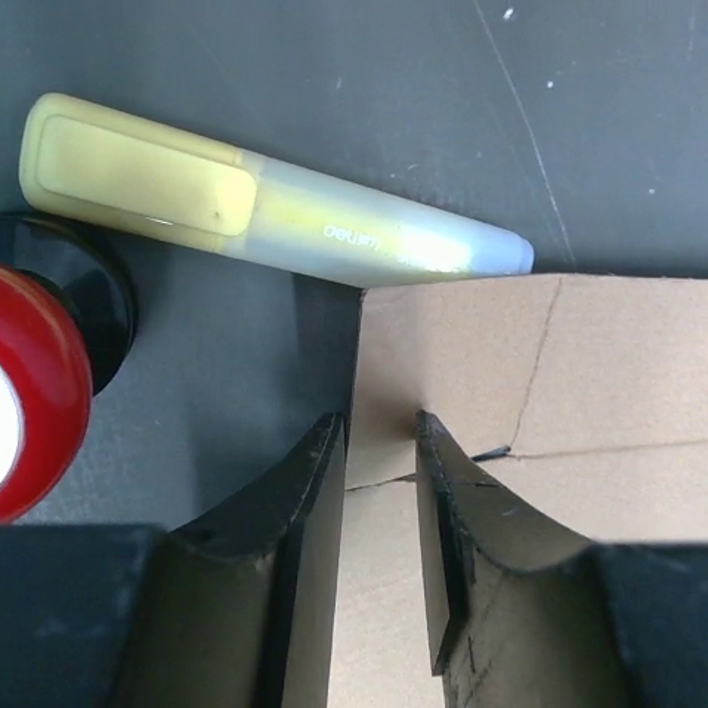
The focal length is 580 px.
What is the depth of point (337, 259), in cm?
13.5
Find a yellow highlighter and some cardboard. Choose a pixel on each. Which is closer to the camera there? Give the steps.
Yellow highlighter: at (107, 167), depth ≈ 11.0 cm
Cardboard: at (665, 408), depth ≈ 18.6 cm
Comparison: 11.0 < 18.6
Closer: yellow highlighter
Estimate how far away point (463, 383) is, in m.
0.16
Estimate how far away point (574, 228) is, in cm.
16.4
